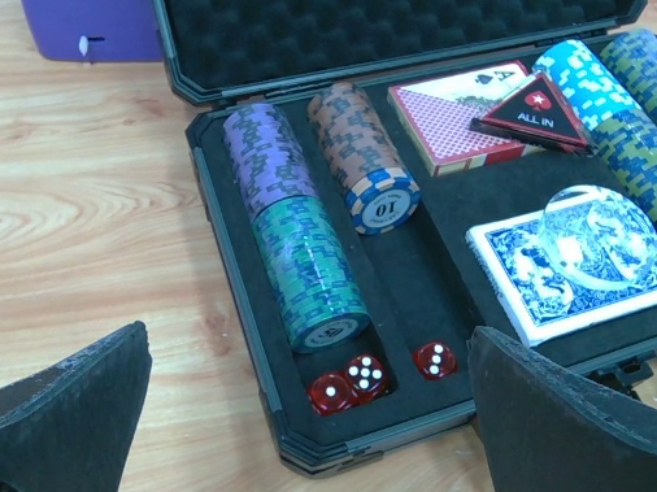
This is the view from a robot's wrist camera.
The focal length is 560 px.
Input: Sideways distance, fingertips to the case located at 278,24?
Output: left: 2.1cm
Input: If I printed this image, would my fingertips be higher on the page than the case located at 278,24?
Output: no
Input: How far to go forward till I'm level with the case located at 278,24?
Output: roughly 25.7cm
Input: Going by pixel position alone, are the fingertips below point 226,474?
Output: no
